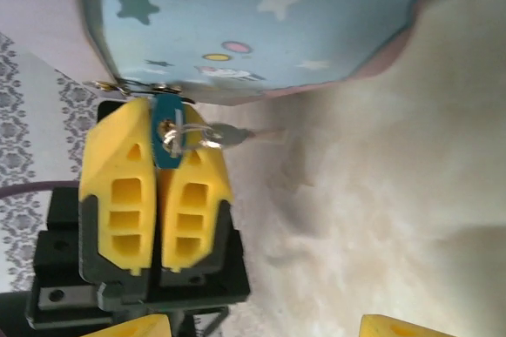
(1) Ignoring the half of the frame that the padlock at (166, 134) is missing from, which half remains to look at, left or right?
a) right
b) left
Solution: b)
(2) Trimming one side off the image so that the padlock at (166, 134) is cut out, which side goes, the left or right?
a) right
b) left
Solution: b)
